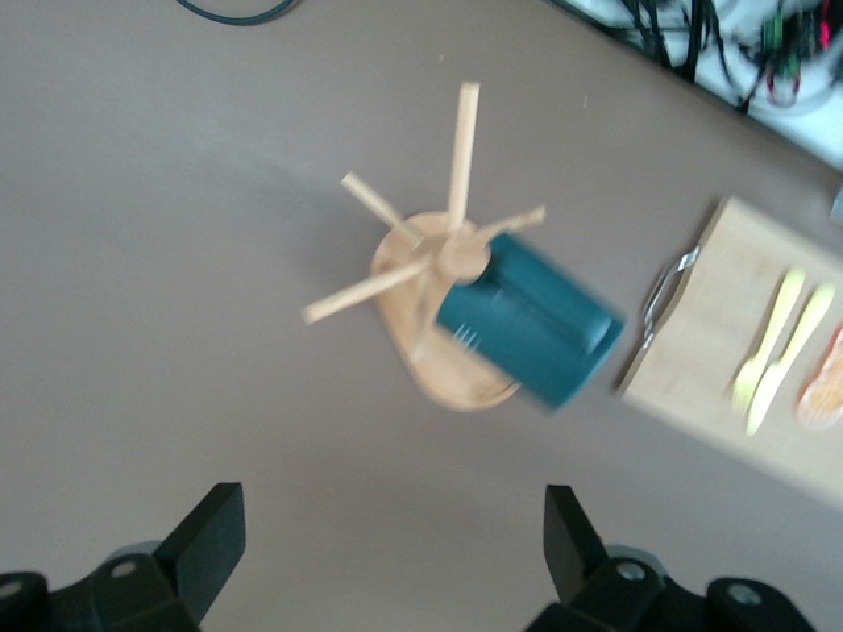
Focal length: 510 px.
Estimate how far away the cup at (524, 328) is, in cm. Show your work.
Actual size ~ 7.0 cm
Edges: (496, 365), (567, 274)
Size in pixels = sqrt((567 - 496)**2 + (365 - 274)**2) = 115 px
Distance = focal length * actual size / size in pixels = 510 * 7.0 / 115 = 31.0 cm
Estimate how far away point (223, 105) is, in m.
0.499
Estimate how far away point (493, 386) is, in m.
0.555
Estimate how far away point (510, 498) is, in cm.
58.5
